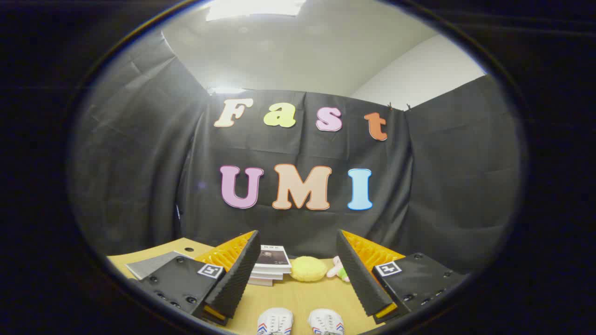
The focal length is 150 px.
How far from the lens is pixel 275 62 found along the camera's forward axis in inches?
73.62

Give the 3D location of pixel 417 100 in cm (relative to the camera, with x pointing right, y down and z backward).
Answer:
(124.2, -90.1, -109.1)

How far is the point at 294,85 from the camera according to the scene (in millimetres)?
2472

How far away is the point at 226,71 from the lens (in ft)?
6.241

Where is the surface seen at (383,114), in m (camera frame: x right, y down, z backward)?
(0.751, -0.620, -1.163)

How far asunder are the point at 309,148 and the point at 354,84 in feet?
7.925

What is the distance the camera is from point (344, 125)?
1108 millimetres

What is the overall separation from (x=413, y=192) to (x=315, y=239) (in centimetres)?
82.4

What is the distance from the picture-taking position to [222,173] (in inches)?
39.75

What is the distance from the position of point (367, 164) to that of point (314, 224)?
605 millimetres

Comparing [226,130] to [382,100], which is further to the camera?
[382,100]

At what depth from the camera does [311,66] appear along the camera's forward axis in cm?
198.2

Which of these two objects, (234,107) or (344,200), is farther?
(234,107)

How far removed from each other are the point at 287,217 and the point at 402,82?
7.203ft

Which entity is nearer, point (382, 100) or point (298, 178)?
point (298, 178)

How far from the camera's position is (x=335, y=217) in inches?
36.74

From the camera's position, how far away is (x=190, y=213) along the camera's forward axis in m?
0.890
